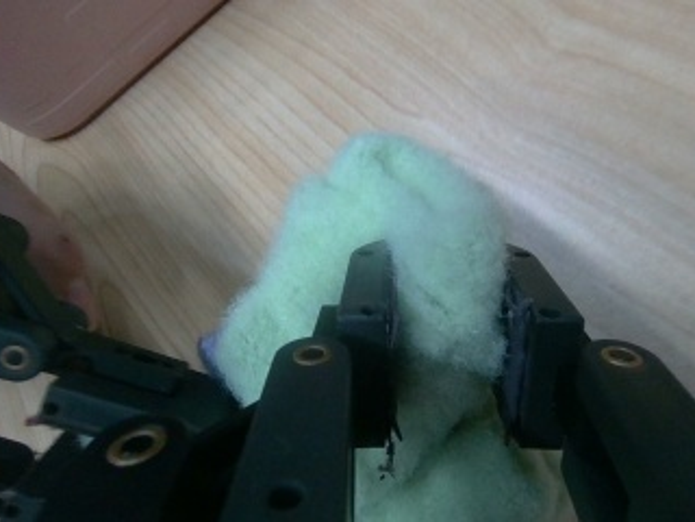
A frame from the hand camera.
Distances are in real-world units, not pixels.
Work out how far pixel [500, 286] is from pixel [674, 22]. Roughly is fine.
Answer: Straight line: 125 millimeters.
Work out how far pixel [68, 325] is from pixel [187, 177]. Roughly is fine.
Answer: Straight line: 107 millimeters.
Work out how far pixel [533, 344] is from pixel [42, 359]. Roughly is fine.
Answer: Straight line: 90 millimeters.
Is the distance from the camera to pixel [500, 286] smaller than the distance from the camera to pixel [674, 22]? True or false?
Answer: True
